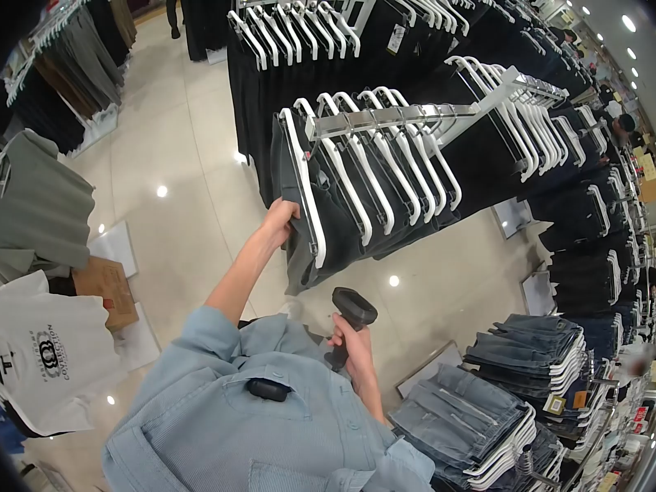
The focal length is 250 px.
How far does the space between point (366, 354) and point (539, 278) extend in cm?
268.6

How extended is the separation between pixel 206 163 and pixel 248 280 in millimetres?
1509

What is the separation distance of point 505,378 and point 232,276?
47.14 inches

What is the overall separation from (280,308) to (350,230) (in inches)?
43.93

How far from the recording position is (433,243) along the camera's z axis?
6.432ft

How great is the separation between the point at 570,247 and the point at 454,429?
185.3 cm

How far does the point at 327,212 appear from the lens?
1.855 ft

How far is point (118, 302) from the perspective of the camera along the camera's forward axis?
106.3cm

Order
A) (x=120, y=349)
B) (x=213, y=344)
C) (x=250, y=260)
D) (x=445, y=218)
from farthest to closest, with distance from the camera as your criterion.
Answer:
(x=120, y=349), (x=445, y=218), (x=250, y=260), (x=213, y=344)

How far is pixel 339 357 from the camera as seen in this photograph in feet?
1.59

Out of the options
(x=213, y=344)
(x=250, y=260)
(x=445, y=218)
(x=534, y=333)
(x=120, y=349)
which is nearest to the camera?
(x=213, y=344)

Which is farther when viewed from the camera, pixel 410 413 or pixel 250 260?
pixel 410 413

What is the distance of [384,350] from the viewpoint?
5.292 feet

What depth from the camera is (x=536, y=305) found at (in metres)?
1.85

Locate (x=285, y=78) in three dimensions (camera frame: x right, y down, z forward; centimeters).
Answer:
(-12.7, -47.3, 59.3)

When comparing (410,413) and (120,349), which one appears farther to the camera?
(120,349)

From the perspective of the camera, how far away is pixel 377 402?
414 millimetres

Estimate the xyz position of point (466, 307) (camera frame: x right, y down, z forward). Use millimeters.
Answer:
(1142, 507, 1834)

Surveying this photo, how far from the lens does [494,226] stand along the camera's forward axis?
209.2 cm

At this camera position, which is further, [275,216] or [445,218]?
[445,218]

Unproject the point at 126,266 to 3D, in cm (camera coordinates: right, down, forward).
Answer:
(-139.8, 12.2, 134.0)

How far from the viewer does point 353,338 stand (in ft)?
1.47

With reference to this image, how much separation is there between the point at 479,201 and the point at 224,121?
5.772 feet
